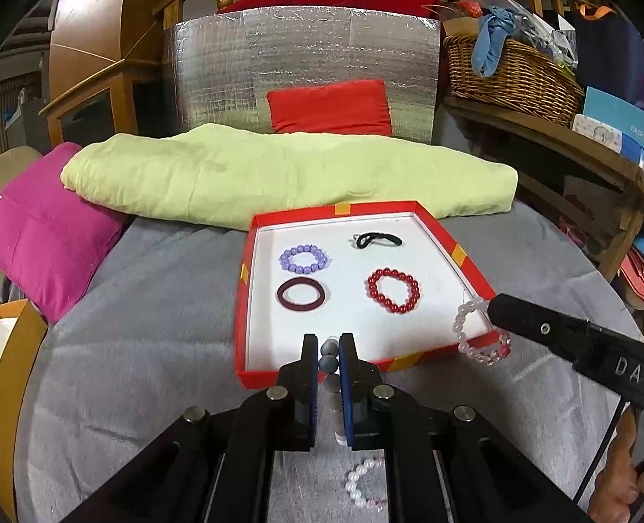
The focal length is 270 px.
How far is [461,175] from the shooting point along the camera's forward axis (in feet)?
1.456

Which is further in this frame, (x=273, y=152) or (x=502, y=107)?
(x=502, y=107)

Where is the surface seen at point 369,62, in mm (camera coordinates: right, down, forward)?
(167, -712, 742)

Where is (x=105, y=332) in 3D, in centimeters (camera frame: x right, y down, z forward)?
(-26.9, 8.4, 23.8)

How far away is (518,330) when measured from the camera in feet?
0.352

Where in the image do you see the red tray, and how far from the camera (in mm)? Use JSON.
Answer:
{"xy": [472, 273], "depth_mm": 284}

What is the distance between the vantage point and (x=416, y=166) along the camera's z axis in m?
0.463

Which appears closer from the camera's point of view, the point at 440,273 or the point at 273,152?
the point at 440,273

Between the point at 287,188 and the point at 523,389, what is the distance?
40.2 centimetres

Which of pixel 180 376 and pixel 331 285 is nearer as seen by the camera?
pixel 180 376

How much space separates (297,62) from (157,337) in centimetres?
92.2

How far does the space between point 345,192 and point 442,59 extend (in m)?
0.804

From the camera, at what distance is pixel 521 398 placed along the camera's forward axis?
17.1cm

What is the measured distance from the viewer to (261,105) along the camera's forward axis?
817 millimetres

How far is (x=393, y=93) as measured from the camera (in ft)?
2.661

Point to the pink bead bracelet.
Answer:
(480,335)

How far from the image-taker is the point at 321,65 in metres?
0.746

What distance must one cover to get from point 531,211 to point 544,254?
18.5 cm

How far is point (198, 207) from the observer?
36.2cm
